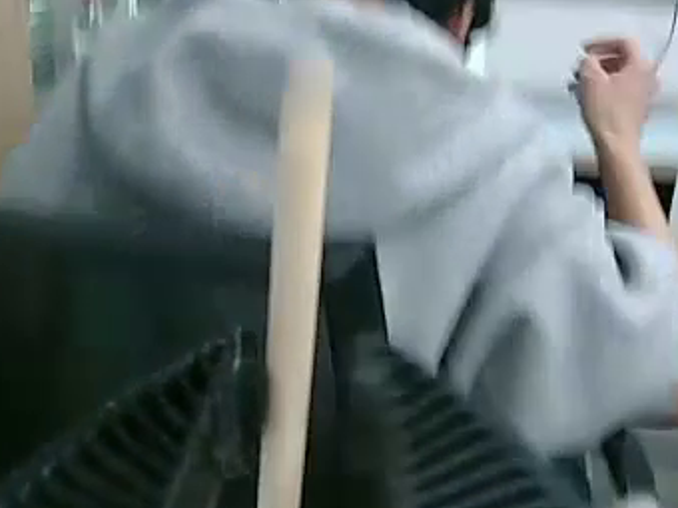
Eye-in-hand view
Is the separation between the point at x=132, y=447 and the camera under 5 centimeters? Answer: no
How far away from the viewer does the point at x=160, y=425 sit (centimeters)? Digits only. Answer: 10.8
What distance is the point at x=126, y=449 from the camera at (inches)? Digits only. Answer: 4.1
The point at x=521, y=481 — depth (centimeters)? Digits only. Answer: 9.9
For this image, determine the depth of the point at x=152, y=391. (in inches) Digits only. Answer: 4.4
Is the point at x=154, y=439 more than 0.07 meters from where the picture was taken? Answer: yes
